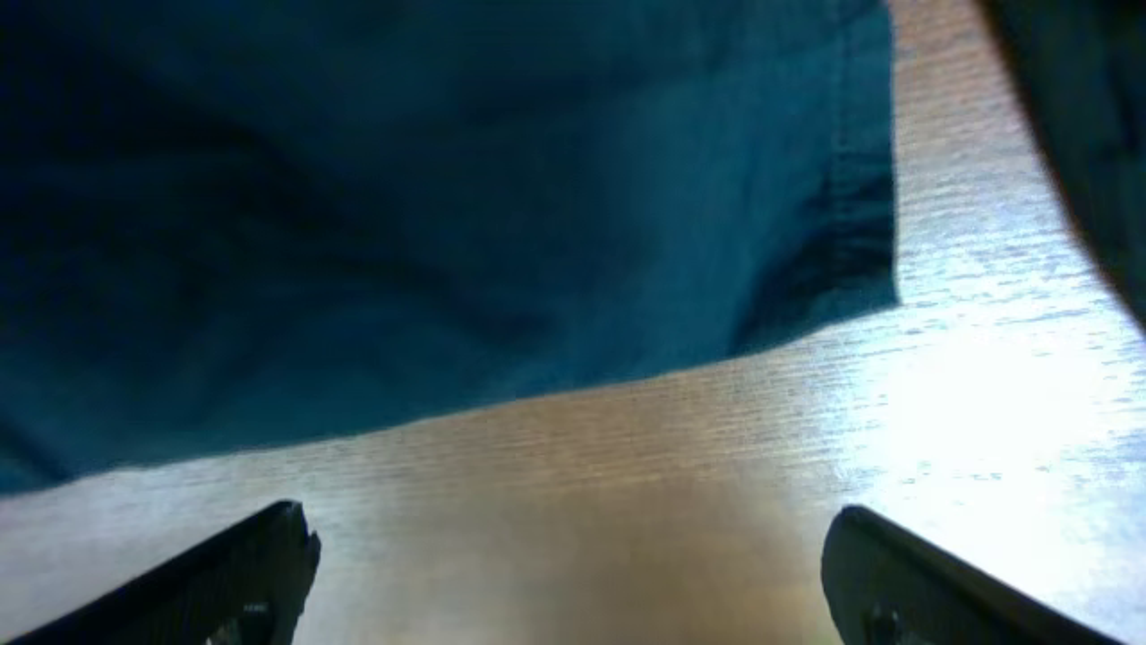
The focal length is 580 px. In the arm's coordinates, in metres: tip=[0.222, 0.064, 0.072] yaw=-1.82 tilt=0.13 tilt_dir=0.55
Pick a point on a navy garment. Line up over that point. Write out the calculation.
Navy garment: at (384, 212)
Going straight down, the gripper lands at: (593, 353)
Error right in the image ≈ -0.058 m
Error up in the image ≈ 0.040 m
Image right, in the arm's axes = (cos(yaw), sin(yaw)) = (cos(-1.82), sin(-1.82)) = (-0.247, -0.969)
Image up, in the arm's axes = (-sin(yaw), cos(yaw)) = (0.969, -0.247)
Move = error right × image right + error up × image up = -0.058 × (-0.247, -0.969) + 0.040 × (0.969, -0.247) = (0.053, 0.046) m
Target = tip + move = (0.222, 0.064) + (0.053, 0.046) = (0.275, 0.110) m
Distance to move = √(0.053² + 0.046²) = 0.070 m
Already lined up (within 0.02 m)? 0.070 ≥ 0.02, so no
